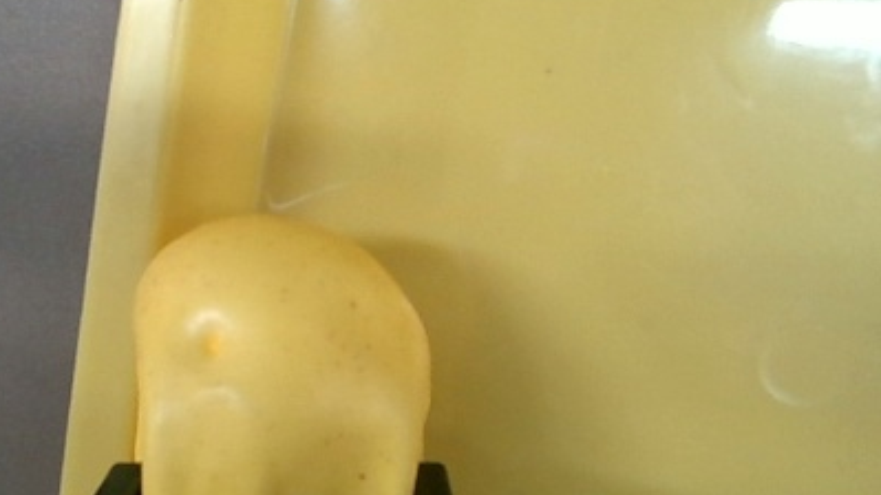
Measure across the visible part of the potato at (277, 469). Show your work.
Actual span ~ 4.4 cm
Edges: (142, 471), (416, 467)
Span in the image = sqrt((416 - 142)**2 + (471 - 467)**2) = 274 px
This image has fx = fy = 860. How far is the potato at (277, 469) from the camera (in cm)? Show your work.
Distance = focal length * actual span / span in the image = 860 * 4.4 / 274 = 13.8 cm
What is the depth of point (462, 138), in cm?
18.5
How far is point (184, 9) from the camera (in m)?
0.18
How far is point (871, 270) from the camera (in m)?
0.17
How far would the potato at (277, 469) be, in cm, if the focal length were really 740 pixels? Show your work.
Distance = focal length * actual span / span in the image = 740 * 4.4 / 274 = 11.9 cm
